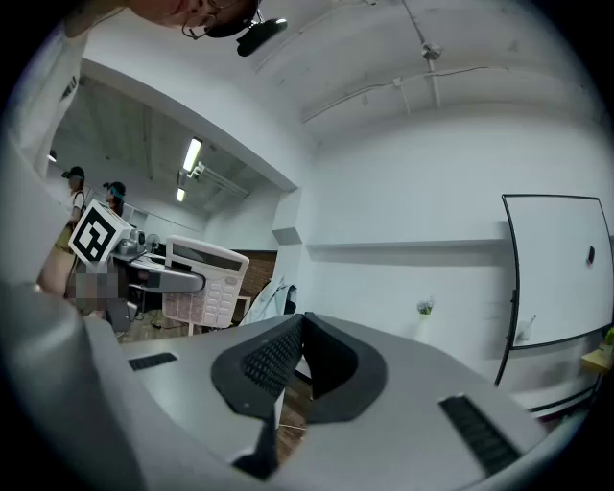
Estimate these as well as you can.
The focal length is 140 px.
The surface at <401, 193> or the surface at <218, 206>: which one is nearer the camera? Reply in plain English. The surface at <401, 193> is closer.
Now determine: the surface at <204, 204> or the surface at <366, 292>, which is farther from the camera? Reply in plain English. Probably the surface at <204, 204>.
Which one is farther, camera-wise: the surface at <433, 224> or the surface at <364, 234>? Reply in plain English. The surface at <364, 234> lies farther out.
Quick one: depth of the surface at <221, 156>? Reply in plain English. Roughly 2.502 m from the viewpoint.
